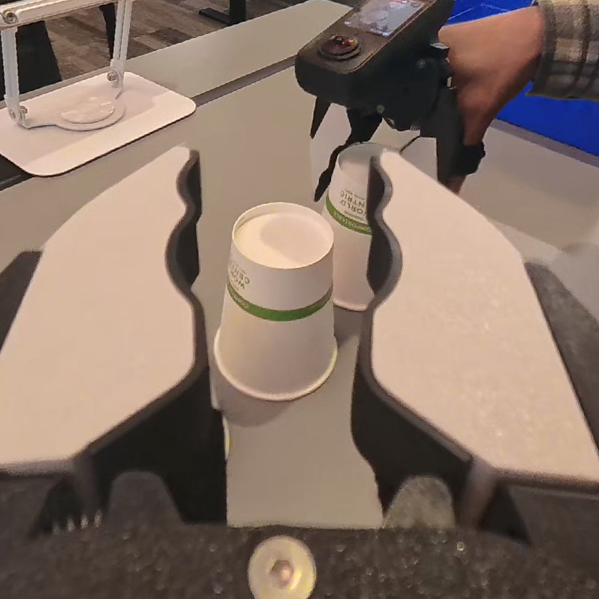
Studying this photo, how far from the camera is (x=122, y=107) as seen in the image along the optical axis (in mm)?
627

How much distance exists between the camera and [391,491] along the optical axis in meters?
0.34

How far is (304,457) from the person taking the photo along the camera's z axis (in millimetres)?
362

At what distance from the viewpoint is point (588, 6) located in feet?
1.07

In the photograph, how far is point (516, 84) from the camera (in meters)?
0.35

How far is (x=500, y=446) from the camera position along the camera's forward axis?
69mm

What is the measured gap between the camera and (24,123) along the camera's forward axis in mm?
583

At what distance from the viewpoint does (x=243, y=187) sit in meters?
0.55
